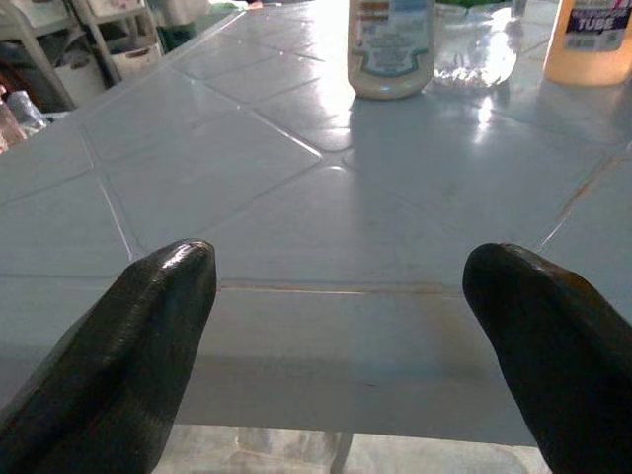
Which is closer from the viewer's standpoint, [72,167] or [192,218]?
[192,218]

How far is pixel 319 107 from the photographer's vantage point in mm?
282

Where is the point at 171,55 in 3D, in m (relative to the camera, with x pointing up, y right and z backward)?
(0.209, -0.172, -0.462)

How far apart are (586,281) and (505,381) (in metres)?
0.036

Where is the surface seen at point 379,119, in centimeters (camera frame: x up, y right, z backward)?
(7.4, 3.7, -25.4)

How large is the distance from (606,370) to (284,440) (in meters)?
0.895

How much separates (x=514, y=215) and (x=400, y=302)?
0.068m

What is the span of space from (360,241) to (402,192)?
0.041 meters

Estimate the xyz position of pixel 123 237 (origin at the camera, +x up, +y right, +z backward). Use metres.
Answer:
(0.000, -0.083, -0.169)

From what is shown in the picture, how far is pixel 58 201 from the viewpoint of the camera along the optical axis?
0.655ft

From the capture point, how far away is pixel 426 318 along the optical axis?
0.121m

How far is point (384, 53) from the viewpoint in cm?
25.4

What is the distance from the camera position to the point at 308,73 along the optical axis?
1.146ft

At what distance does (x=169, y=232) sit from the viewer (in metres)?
0.164

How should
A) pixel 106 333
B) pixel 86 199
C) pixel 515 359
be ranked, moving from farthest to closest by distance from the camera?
1. pixel 86 199
2. pixel 515 359
3. pixel 106 333

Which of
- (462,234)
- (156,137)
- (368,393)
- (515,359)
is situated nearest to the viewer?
(515,359)

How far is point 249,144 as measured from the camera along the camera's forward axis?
23.7 cm

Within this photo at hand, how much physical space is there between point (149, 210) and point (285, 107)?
0.140 m

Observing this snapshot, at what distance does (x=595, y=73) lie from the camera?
10.46 inches

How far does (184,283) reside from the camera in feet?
0.261

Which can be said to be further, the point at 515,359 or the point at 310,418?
the point at 310,418

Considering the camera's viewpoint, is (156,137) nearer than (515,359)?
No

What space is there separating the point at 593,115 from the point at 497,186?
112 mm
